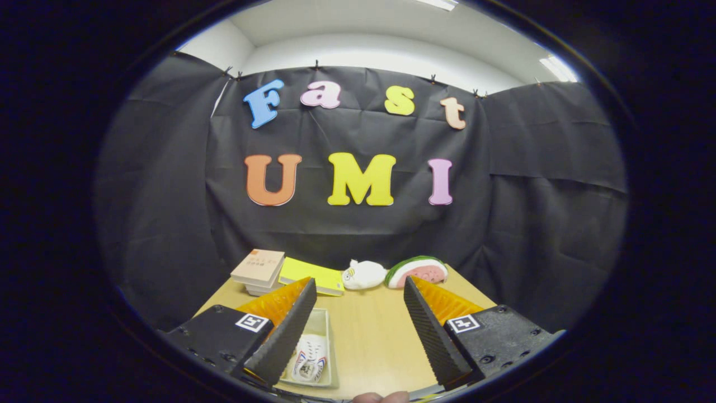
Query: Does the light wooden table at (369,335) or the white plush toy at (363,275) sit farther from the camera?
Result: The white plush toy
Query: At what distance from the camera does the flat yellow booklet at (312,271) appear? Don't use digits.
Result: Twenty-six inches
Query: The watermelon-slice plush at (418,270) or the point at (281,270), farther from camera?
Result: The watermelon-slice plush at (418,270)
